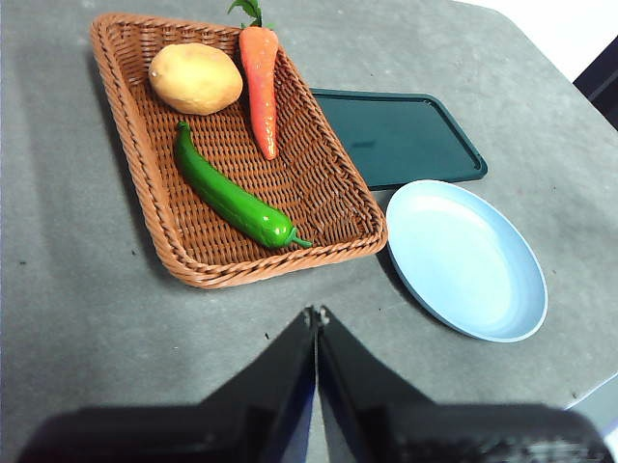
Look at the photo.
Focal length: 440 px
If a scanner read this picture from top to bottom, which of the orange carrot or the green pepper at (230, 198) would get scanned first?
The orange carrot.
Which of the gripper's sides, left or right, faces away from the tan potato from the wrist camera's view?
Right.
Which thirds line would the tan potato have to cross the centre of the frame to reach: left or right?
Right.
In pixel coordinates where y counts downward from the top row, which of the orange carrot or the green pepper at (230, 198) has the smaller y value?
The orange carrot.
